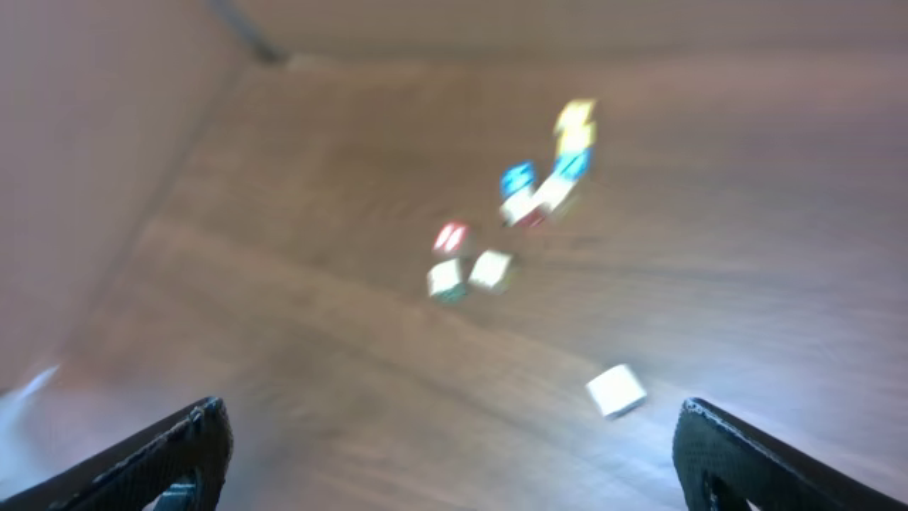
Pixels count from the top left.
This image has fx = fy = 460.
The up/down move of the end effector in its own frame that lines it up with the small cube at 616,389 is 18.7 centimeters down.
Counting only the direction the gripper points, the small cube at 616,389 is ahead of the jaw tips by 22.7 centimeters.
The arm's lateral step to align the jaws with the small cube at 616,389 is 13.6 centimeters right.
